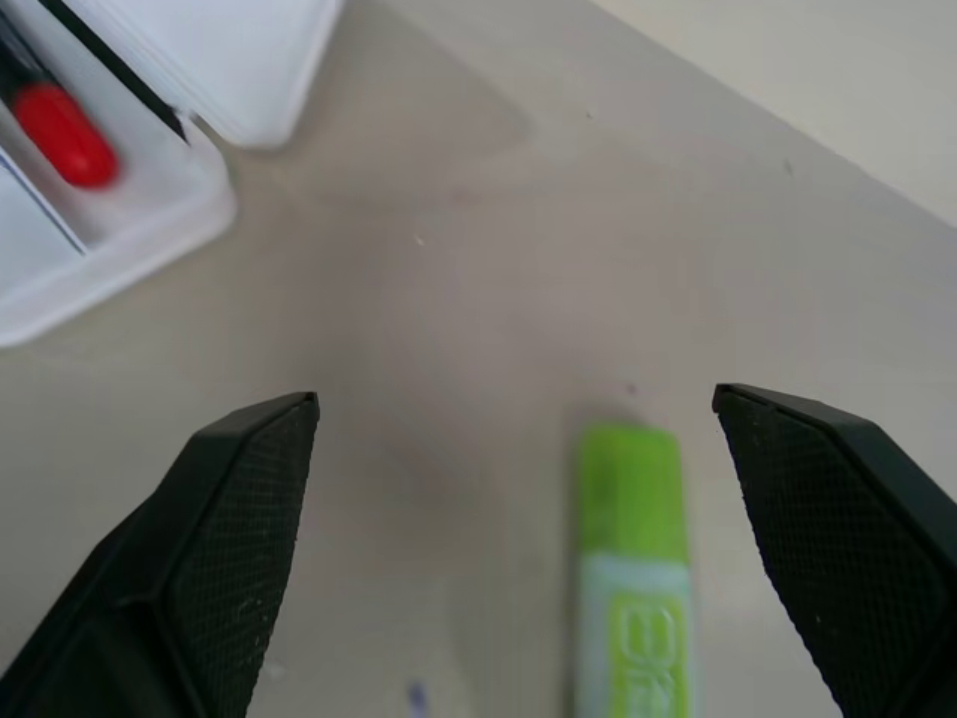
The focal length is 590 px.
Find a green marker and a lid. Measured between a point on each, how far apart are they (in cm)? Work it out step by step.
Green marker: pixel (636, 654), depth ~ 14.0 cm
Lid: pixel (630, 464), depth ~ 16.1 cm
Difference in the image plane ~ 4.2 cm
Depth difference = 16.1 - 14.0 = 2.1 cm
Total distance = sqrt(difference in the image plane**2 + depth difference**2) = sqrt(4.2**2 + 2.1**2) = 4.7 cm
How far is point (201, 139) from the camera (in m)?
0.189
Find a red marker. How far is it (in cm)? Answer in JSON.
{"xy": [45, 115], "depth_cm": 17.9}
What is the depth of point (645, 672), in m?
0.138
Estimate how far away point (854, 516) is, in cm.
6.6
